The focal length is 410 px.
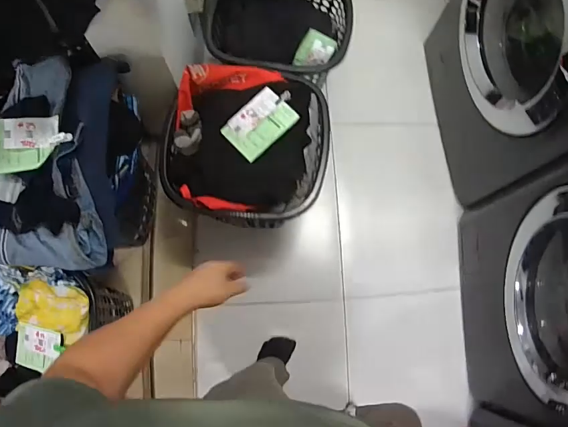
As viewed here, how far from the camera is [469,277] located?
1204 mm

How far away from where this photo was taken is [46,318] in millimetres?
806

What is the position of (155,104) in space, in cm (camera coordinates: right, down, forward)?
(-30.8, -25.8, 92.9)

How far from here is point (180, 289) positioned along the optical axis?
0.51 meters

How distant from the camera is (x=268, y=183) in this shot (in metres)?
0.87

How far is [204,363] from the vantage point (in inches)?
47.07

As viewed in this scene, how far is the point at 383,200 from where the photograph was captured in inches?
53.70

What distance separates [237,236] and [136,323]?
2.847ft

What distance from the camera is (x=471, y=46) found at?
1.10 m

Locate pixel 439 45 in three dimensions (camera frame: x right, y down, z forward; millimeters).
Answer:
(557, -598, 1318)

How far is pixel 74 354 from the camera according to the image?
1.149 ft

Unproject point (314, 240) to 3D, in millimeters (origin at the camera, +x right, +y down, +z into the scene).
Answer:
(97, 85, 1296)

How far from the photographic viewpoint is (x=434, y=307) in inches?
51.67
